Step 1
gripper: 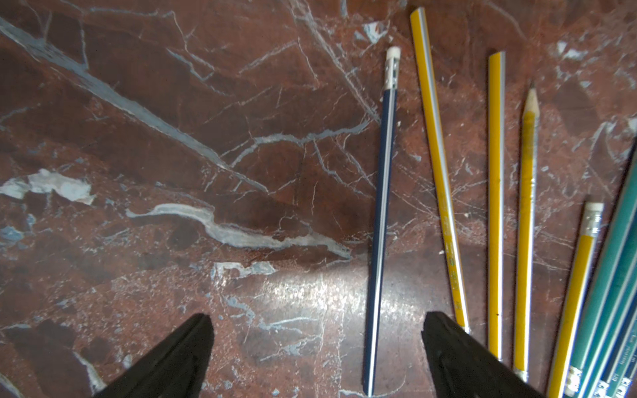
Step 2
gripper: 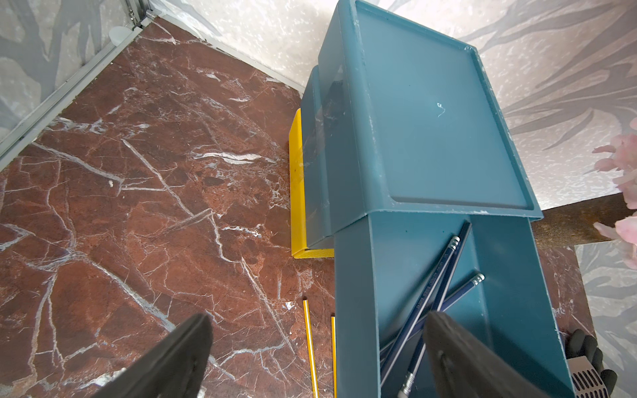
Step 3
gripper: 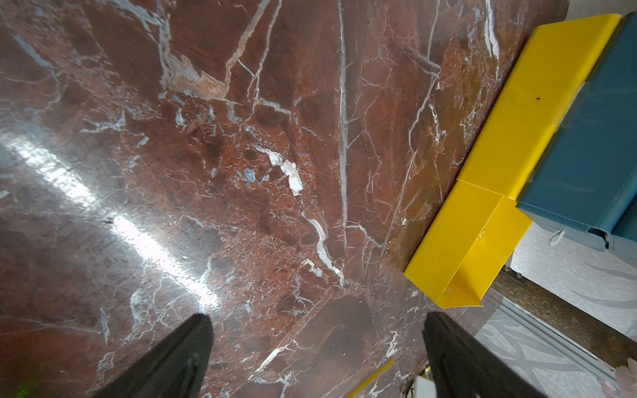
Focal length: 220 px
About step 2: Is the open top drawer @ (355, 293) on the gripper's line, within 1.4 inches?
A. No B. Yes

A

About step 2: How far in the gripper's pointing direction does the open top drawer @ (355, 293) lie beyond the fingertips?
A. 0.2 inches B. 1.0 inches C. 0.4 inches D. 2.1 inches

D

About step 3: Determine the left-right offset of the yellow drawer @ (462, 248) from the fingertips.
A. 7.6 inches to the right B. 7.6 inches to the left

A

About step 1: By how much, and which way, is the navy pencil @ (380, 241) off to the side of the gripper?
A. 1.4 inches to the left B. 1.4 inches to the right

B

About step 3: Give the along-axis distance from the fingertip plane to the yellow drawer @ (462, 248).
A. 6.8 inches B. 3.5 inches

A

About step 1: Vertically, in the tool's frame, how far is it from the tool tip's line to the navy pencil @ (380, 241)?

0.3 inches up

